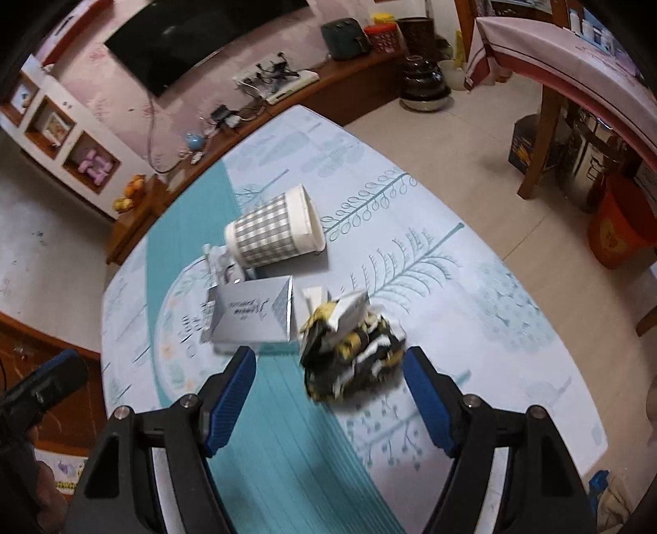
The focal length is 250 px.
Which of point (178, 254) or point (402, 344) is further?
point (178, 254)

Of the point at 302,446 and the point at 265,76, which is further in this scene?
the point at 265,76

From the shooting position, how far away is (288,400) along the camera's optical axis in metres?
0.200

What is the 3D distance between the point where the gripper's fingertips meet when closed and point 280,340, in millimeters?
84

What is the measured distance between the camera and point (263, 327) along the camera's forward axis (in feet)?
0.684

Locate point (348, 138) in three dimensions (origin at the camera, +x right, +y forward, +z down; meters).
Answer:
(0.025, 0.299, -0.194)

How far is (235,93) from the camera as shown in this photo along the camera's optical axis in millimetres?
1185

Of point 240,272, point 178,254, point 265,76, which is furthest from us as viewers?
point 265,76

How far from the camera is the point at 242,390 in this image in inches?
3.80

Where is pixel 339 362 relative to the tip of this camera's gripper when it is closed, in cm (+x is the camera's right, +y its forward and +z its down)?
(0.5, 1.9, 1.3)

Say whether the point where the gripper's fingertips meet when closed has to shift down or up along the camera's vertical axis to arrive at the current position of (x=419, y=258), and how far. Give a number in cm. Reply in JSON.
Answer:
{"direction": "up", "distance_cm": 5.6}

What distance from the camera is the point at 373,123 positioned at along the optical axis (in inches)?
51.29

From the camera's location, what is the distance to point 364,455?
0.528 feet

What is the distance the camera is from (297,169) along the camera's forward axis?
0.309 meters

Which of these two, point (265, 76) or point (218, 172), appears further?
point (265, 76)

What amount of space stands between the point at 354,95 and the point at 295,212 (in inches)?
57.61

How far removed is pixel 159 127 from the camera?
1.080 meters

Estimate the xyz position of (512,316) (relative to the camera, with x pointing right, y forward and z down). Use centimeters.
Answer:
(14.3, 15.7, 2.6)

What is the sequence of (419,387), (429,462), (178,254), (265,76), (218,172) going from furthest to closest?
(265,76) > (218,172) > (178,254) > (429,462) > (419,387)

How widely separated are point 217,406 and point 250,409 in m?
0.159

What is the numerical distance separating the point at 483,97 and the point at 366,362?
1.901 metres

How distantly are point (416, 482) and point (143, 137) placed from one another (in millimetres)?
1887

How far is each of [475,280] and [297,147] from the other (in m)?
0.300

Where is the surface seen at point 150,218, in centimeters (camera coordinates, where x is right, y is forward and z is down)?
(-95.4, 105.6, -34.1)

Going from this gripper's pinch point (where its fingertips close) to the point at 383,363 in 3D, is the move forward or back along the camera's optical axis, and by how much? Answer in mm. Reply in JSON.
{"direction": "forward", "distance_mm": 27}

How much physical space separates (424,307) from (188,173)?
1.461m

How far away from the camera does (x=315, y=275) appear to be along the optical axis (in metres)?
0.237
